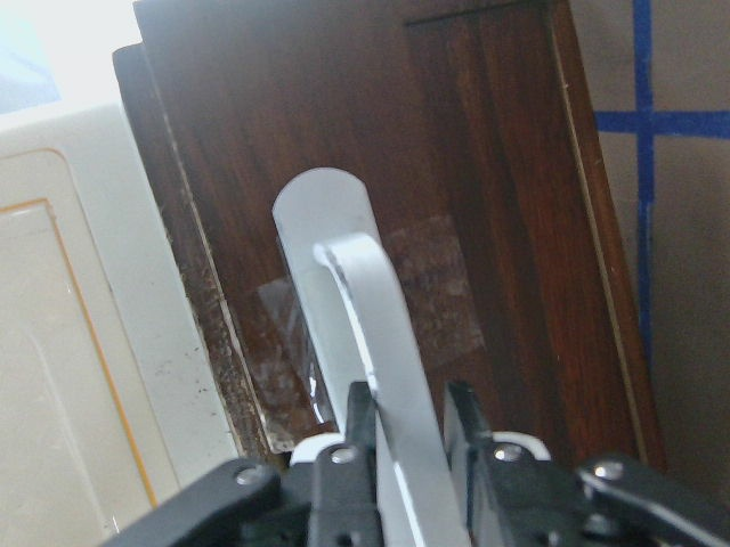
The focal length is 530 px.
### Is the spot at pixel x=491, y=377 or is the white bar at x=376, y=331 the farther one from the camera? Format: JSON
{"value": "spot at pixel x=491, y=377"}

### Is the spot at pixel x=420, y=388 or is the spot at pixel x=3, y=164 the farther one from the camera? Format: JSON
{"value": "spot at pixel x=3, y=164"}

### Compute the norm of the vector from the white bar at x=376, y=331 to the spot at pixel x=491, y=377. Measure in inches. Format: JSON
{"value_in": 5.1}

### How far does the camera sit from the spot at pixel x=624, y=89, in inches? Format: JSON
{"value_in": 9.2}

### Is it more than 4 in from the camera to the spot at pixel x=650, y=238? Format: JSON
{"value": true}

